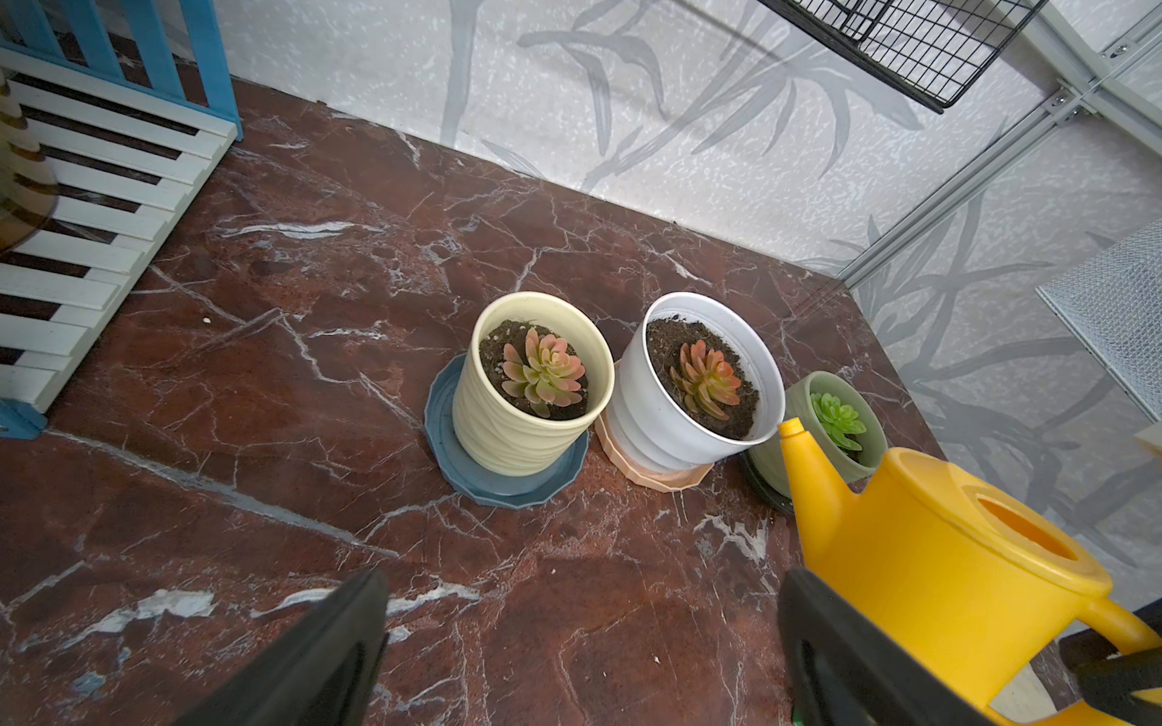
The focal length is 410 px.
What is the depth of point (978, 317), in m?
0.673
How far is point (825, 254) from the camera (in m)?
0.813
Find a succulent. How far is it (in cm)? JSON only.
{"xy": [708, 379], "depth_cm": 32.5}
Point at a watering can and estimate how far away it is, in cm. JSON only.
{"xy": [962, 573], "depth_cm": 19.4}
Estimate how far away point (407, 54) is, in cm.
45.9
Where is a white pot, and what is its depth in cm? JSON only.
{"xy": [514, 442], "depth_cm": 26.8}
